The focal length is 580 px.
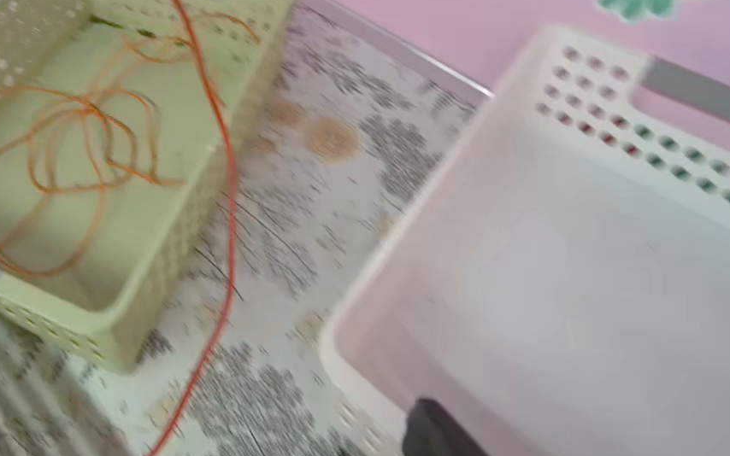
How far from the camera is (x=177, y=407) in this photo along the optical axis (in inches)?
12.63

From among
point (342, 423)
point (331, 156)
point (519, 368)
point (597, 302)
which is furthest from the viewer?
point (331, 156)

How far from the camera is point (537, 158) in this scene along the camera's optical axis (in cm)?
46.5

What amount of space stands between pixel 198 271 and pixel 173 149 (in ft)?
0.31

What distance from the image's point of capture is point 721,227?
45.8 centimetres

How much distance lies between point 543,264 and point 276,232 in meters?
0.17

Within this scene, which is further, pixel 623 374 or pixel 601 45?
pixel 601 45

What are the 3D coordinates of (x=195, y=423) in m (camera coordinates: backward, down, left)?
(-0.320, 0.098, 0.093)

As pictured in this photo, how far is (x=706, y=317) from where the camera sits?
16.48 inches

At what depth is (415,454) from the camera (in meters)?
0.10

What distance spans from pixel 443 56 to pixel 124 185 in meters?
0.30

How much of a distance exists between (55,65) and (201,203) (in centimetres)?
21.9

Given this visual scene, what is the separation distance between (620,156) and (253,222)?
26.0cm

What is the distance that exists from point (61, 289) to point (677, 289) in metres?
0.38

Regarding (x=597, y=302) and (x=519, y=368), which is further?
(x=597, y=302)

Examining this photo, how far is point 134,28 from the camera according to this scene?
0.47 m

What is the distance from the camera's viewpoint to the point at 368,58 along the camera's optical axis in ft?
1.65

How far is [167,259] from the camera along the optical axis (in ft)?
1.01

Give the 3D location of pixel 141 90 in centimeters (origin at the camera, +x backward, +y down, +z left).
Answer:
(-43.3, -10.2, 17.9)

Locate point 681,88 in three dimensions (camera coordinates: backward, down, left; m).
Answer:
(-0.420, -0.087, -0.189)

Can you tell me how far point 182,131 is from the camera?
418 millimetres

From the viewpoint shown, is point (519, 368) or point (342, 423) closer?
point (342, 423)

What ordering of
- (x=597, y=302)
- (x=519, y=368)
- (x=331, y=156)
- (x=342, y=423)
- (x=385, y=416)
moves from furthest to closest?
(x=331, y=156)
(x=597, y=302)
(x=519, y=368)
(x=342, y=423)
(x=385, y=416)
